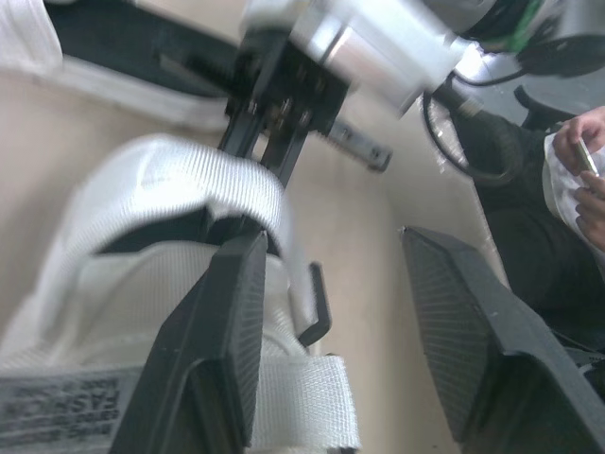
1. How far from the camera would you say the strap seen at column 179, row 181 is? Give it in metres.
0.107 m.
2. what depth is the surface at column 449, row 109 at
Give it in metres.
0.141 m.
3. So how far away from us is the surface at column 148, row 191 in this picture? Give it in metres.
0.103 m.
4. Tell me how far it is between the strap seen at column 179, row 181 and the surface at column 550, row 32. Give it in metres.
0.266 m.
